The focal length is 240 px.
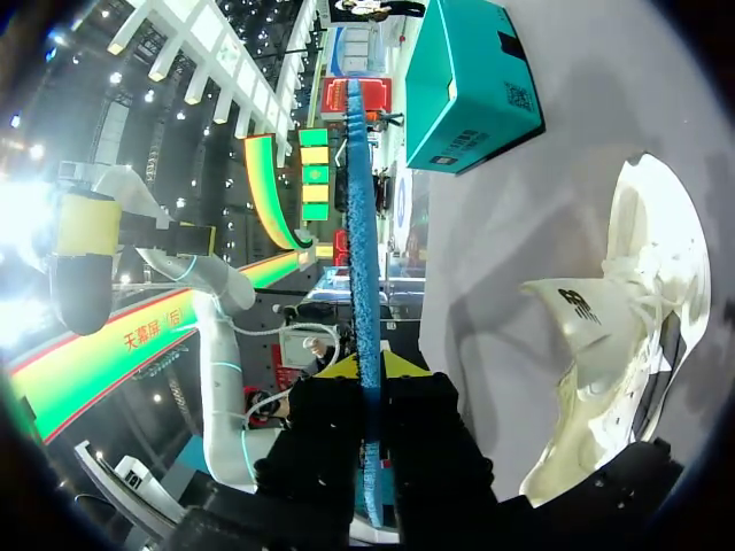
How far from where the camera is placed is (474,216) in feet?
1.634

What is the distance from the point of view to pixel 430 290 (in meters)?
0.838

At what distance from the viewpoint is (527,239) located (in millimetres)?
313

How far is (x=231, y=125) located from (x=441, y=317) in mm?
7619

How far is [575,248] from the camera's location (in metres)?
0.212

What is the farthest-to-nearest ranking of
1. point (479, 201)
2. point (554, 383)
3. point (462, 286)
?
point (462, 286) → point (479, 201) → point (554, 383)

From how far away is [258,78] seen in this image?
5.423 metres

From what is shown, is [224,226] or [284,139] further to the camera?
[284,139]

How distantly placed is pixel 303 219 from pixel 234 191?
2383mm

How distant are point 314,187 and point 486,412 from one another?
24.653 feet

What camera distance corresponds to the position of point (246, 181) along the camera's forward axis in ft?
21.796

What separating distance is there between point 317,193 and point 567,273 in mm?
7515

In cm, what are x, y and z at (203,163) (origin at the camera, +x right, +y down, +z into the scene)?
(-430.2, -256.5, 473.4)

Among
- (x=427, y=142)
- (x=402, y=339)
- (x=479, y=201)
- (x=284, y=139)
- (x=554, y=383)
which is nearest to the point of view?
(x=554, y=383)

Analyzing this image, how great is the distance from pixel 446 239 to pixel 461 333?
0.277 metres

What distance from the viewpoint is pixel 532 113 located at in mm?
235

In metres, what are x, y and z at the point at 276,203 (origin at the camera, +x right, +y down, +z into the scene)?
(-2.926, -1.834, 6.850)

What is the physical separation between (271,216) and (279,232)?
587 mm

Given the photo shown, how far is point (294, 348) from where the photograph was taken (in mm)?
4988

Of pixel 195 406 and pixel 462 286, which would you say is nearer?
pixel 462 286

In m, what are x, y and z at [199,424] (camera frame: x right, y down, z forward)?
(-4.661, 4.309, 4.209)

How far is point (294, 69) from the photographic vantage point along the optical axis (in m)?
6.179

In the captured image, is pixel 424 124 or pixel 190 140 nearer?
pixel 424 124
